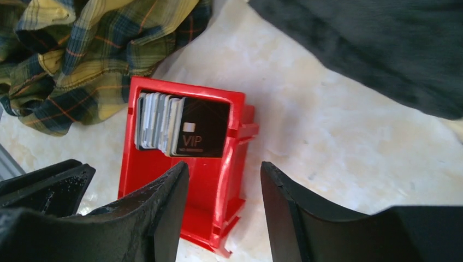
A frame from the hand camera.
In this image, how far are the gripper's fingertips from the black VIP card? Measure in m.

0.084 m, roughly.

